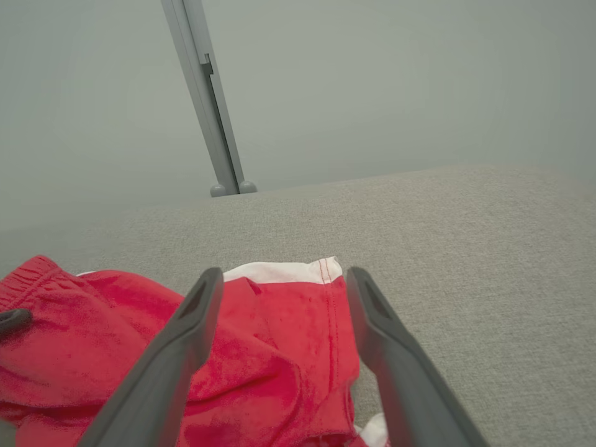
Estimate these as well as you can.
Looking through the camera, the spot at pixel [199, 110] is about 65 cm away.
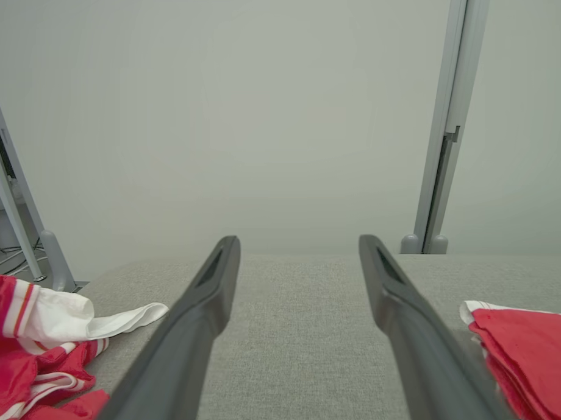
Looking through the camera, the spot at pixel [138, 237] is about 83 cm away.
